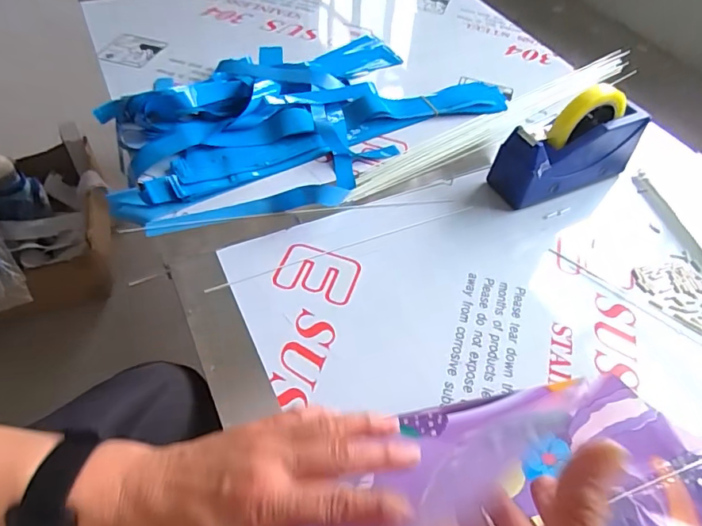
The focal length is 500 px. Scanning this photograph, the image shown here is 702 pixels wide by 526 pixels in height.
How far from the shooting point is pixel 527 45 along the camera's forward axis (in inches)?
38.67

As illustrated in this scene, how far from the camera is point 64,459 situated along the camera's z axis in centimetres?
27.3

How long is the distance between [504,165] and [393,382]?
0.338m

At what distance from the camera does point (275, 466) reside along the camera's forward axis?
0.867 ft

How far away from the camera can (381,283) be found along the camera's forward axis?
57.6 centimetres

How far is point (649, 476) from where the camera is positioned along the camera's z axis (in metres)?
0.444

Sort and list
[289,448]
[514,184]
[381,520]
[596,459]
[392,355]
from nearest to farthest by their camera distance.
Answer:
1. [596,459]
2. [289,448]
3. [381,520]
4. [392,355]
5. [514,184]

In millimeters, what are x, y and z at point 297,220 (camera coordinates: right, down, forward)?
(-69, -55, 643)

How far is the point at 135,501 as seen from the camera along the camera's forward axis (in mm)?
260

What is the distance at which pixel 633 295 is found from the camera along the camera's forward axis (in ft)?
1.934

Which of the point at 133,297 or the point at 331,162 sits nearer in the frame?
the point at 331,162

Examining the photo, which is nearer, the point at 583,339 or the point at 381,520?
the point at 381,520

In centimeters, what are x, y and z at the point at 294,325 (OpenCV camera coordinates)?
(-6.1, 6.8, 53.8)

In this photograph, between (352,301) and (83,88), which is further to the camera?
(83,88)

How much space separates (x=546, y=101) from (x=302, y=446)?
76.5cm

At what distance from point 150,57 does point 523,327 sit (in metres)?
0.781

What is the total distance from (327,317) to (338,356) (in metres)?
0.049

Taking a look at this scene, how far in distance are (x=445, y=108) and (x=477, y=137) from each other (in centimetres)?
7.1

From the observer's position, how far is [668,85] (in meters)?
1.909

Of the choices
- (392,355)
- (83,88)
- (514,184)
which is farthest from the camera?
(83,88)

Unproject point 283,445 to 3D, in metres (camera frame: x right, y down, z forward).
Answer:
(-0.038, 0.103, 0.280)

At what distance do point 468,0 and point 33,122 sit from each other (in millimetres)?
1597

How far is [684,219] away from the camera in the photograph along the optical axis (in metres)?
0.712
